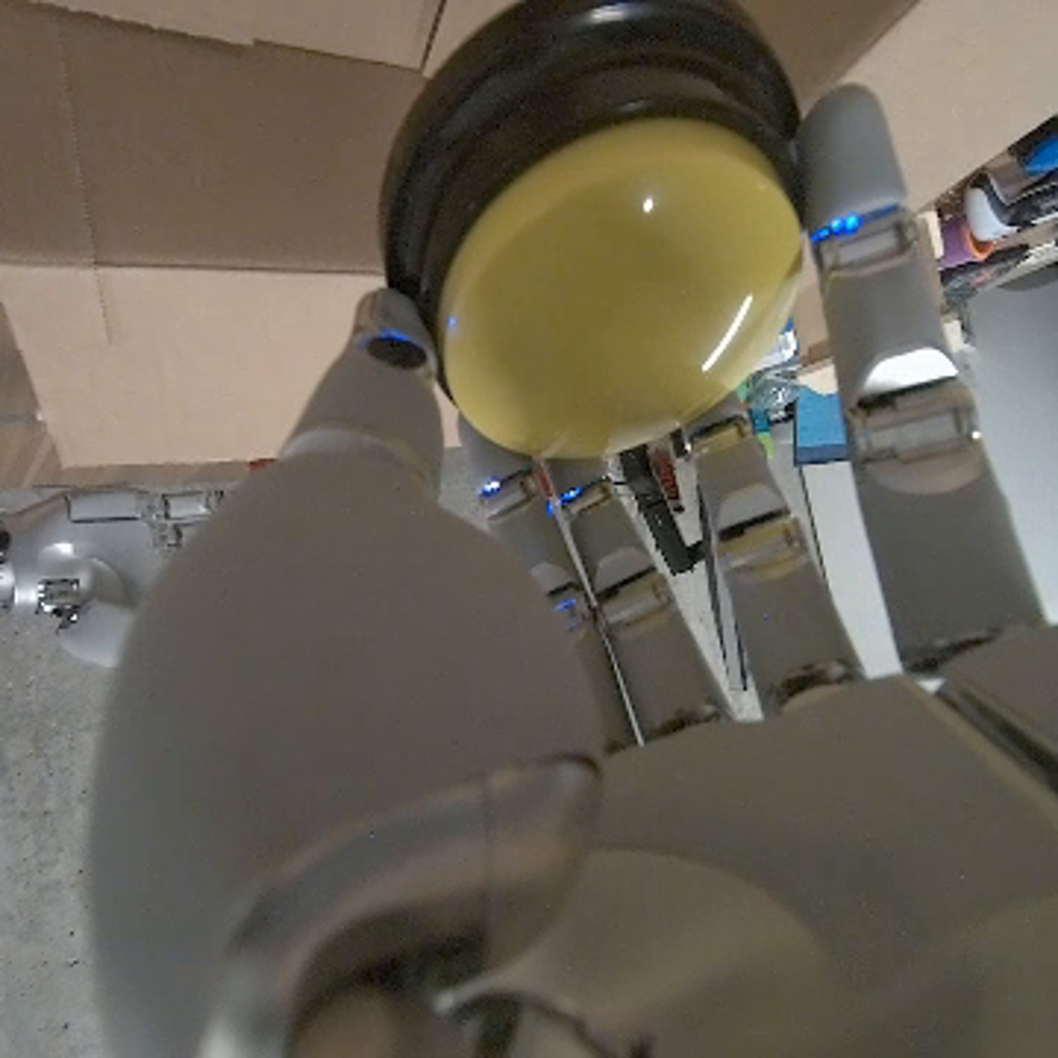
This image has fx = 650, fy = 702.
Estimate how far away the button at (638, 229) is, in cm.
11.2
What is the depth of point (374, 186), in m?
0.286
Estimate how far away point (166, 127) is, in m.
0.253
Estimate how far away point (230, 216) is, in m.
0.258
